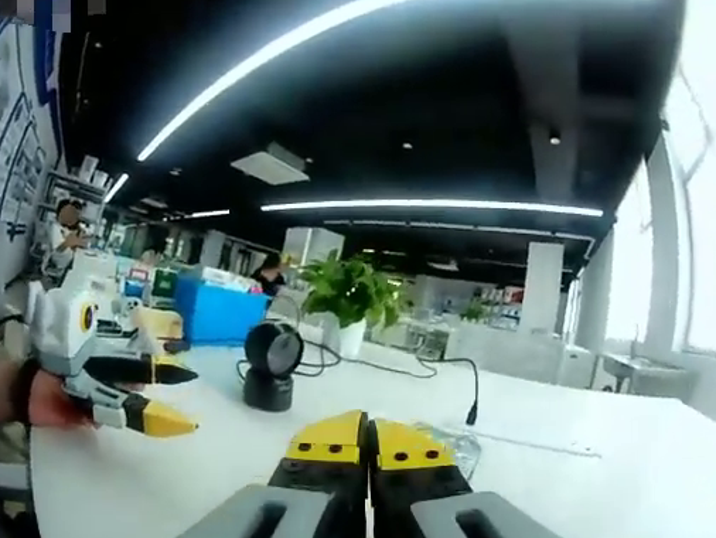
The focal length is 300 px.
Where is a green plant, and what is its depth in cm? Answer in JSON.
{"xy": [351, 290], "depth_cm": 88.8}
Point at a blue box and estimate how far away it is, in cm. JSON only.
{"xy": [218, 315], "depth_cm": 63.6}
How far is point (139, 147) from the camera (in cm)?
354.0
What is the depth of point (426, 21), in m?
1.498
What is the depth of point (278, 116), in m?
2.900
